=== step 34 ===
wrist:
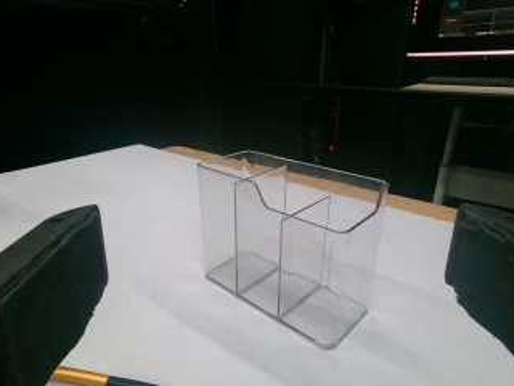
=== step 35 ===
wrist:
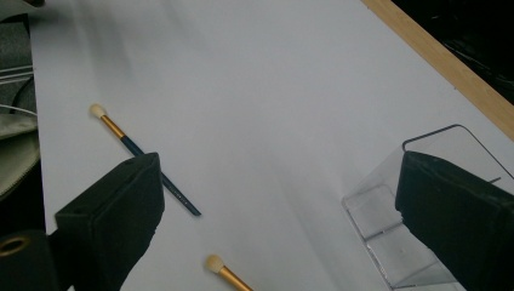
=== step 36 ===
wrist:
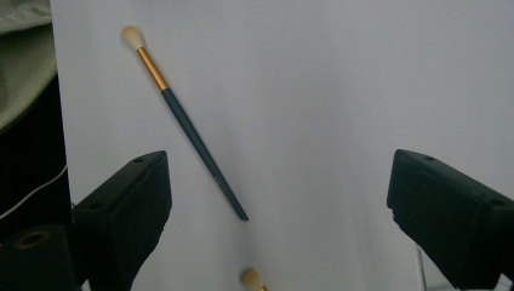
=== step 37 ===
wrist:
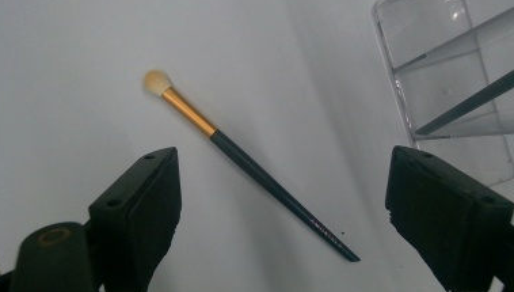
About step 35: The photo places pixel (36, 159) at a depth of 0.3 m.
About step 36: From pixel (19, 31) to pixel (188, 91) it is 0.2 m.
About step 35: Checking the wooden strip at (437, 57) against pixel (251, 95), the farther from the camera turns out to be the wooden strip at (437, 57).
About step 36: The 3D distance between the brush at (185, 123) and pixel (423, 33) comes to 0.2 m.
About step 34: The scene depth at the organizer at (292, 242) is 0.2 m.
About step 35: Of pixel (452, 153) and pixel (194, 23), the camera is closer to pixel (452, 153).
